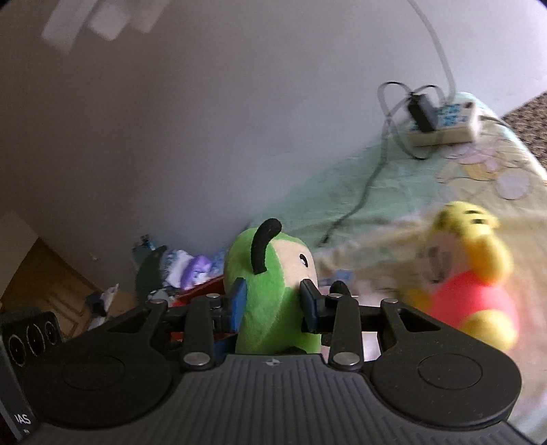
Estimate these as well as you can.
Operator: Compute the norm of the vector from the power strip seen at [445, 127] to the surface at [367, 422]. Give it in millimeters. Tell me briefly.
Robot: Just about 476 mm.
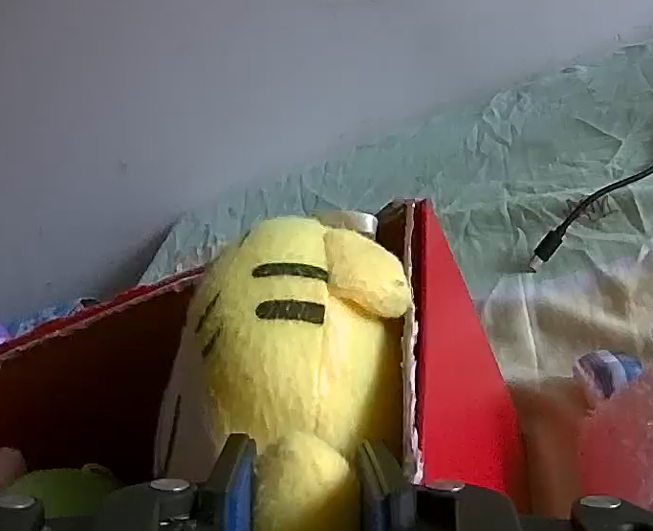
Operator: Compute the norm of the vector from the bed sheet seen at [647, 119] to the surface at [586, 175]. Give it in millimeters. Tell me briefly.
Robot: Just about 74 mm.
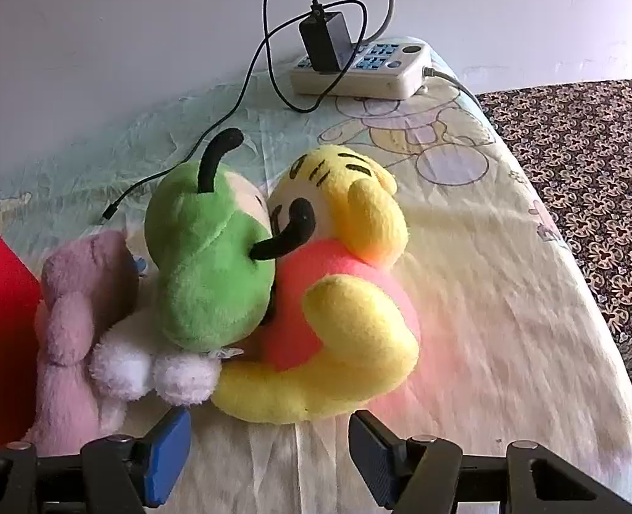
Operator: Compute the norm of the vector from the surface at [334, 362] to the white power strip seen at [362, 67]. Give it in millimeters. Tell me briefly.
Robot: Just about 385 mm.
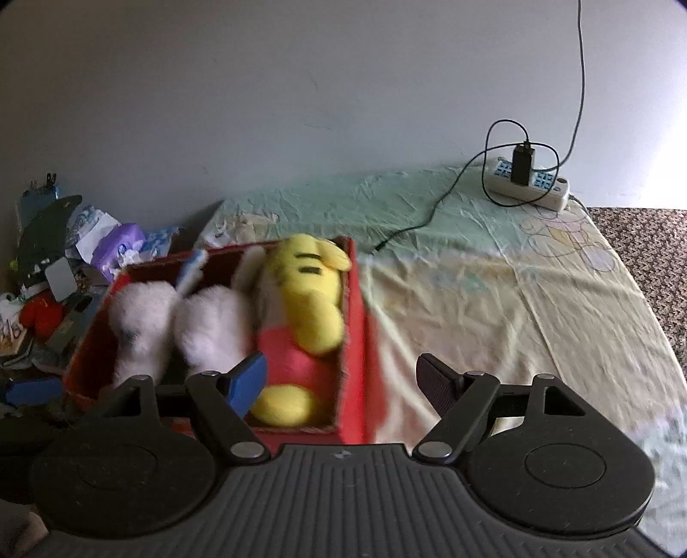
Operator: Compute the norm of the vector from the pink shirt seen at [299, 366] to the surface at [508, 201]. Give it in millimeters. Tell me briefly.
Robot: Just about 495 mm.
